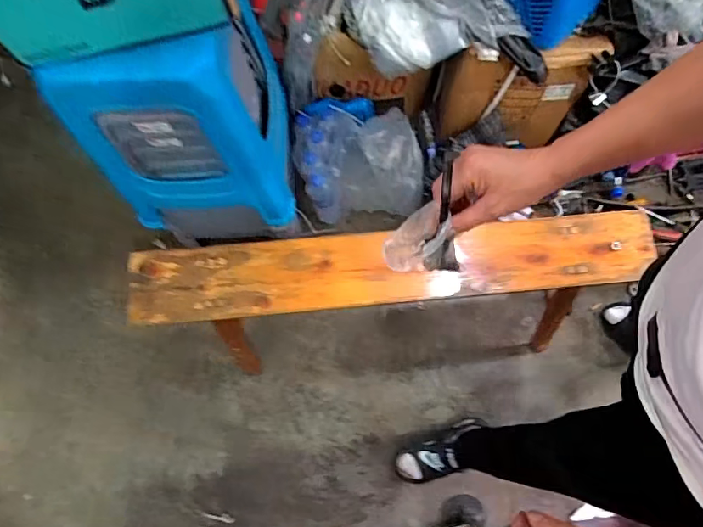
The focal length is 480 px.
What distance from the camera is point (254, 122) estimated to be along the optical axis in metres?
1.012

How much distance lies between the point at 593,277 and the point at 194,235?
1021 millimetres

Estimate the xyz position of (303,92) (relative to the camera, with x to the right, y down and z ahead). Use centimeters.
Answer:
(-12.0, -44.2, 130.3)

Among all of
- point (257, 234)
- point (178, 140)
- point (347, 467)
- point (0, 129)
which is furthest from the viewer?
point (0, 129)

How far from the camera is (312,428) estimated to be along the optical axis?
1.299 meters

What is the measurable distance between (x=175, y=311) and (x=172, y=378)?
1.530 ft

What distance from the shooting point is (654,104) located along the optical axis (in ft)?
1.371

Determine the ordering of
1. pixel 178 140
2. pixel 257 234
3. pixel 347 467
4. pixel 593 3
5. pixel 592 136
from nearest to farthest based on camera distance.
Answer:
1. pixel 592 136
2. pixel 178 140
3. pixel 593 3
4. pixel 347 467
5. pixel 257 234

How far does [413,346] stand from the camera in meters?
1.348

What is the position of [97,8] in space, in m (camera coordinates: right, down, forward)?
(-0.351, -0.354, 0.734)

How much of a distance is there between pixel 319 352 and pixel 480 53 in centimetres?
86.4

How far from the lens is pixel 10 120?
1.568 meters

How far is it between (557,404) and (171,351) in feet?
3.554

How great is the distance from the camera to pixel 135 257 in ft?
3.398

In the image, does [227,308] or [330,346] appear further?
[330,346]

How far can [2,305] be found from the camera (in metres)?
1.422

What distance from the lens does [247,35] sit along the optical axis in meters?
1.027

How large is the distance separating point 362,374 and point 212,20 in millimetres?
906

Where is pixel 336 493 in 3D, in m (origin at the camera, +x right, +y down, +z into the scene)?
(-0.038, 0.617, 1.255)

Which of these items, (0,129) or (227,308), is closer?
(227,308)

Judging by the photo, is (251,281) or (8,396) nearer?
(251,281)

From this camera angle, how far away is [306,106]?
52.16 inches

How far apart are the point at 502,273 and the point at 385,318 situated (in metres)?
0.459
